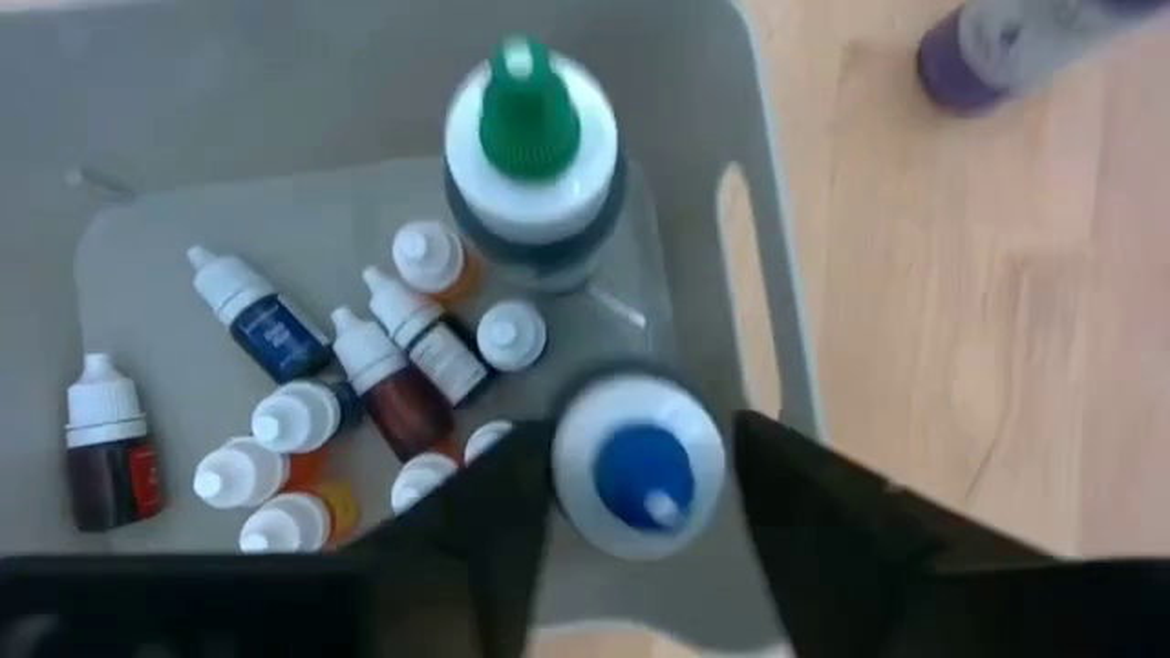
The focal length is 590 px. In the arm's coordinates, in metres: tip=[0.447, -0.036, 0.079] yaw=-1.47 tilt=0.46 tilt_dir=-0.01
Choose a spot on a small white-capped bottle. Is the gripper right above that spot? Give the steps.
Small white-capped bottle: at (514, 331)
Where the gripper would land: (646, 431)
Offset right in the image: about -0.028 m
Offset up in the image: about 0.023 m
Image right, in the arm's axes = (cos(yaw), sin(yaw)) = (cos(-1.47), sin(-1.47)) = (0.101, -0.995)
Image up, in the arm's axes = (-sin(yaw), cos(yaw)) = (0.995, 0.101)
Move = offset right * image right + offset up * image up = -0.028 * (0.101, -0.995) + 0.023 * (0.995, 0.101) = (0.020, 0.030) m
Goal = tip + move = (0.447, -0.036) + (0.020, 0.030) = (0.467, -0.006) m
Distance to move = sqrt(0.020^2 + 0.030^2) = 0.036 m
Lined up (within 0.02 m)? 0.036 >= 0.02, so no
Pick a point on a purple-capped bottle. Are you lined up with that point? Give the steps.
Purple-capped bottle: at (1000, 42)
Where the gripper would land: (646, 431)
Offset right in the image: about 0.110 m
Offset up in the image: about 0.107 m
Image right, in the arm's axes = (cos(yaw), sin(yaw)) = (cos(-1.47), sin(-1.47)) = (0.101, -0.995)
Image up, in the arm's axes = (-sin(yaw), cos(yaw)) = (0.995, 0.101)
Move = offset right * image right + offset up * image up = 0.110 * (0.101, -0.995) + 0.107 * (0.995, 0.101) = (0.118, -0.099) m
Goal = tip + move = (0.447, -0.036) + (0.118, -0.099) = (0.565, -0.135) m
Distance to move = sqrt(0.118^2 + (-0.099)^2) = 0.154 m
Lined up (within 0.02 m)? 0.154 >= 0.02, so no
